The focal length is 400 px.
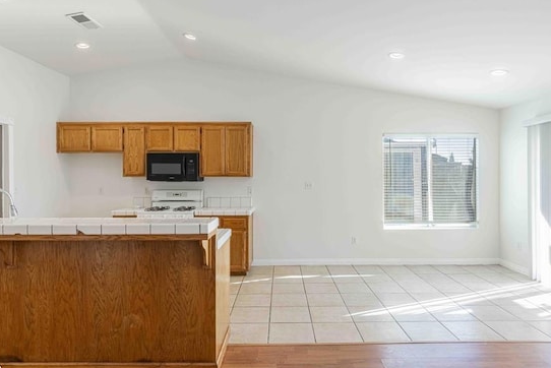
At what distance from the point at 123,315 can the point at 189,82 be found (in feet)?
13.1

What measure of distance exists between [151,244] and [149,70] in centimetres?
400

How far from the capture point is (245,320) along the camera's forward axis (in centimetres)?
374

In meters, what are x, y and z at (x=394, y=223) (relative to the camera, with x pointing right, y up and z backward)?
(1.80, -0.59, -6.03)

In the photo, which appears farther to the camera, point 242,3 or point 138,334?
point 242,3

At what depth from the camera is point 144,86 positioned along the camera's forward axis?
594cm

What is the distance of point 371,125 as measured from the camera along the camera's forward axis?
19.5 feet

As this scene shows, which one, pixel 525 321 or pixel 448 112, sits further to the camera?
pixel 448 112

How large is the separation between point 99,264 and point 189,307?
2.17ft

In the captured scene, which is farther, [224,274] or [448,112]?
[448,112]

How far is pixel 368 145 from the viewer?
5.96 m

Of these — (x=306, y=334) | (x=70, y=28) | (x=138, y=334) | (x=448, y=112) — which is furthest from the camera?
(x=448, y=112)

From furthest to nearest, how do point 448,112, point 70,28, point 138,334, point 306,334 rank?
point 448,112 > point 70,28 > point 306,334 > point 138,334

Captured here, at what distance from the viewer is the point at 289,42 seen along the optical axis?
4.31 m

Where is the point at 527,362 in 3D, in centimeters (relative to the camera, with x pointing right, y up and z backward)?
(178, -126, -284)

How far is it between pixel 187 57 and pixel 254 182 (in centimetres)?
206

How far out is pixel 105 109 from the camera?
5943 millimetres

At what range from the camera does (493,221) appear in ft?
19.5

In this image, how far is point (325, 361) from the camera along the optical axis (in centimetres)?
289

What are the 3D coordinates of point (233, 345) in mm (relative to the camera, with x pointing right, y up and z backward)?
(-327, -1255, -3179)

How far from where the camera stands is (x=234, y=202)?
595 cm

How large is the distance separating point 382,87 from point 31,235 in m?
4.70

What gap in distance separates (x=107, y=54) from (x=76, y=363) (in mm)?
3949
